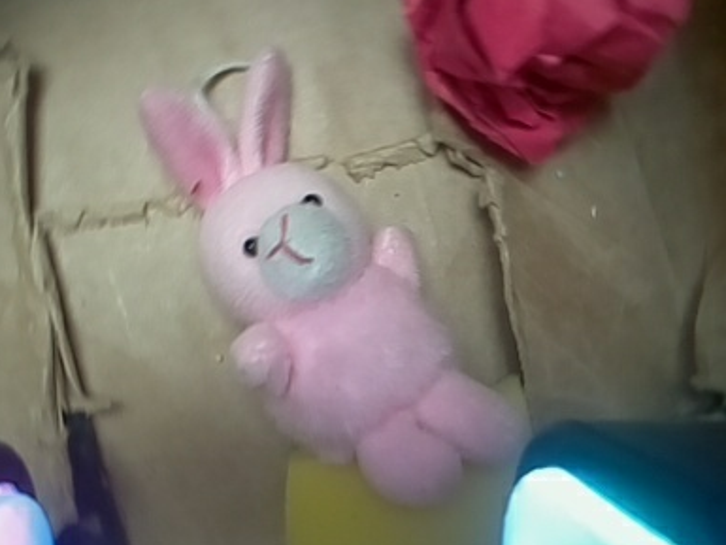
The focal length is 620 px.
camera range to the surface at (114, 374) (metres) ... 0.147
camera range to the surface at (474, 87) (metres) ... 0.146
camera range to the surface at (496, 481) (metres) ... 0.129
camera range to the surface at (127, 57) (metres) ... 0.150
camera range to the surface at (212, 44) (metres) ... 0.154
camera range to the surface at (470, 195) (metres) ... 0.165
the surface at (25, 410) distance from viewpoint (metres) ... 0.141
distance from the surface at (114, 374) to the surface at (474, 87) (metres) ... 0.110
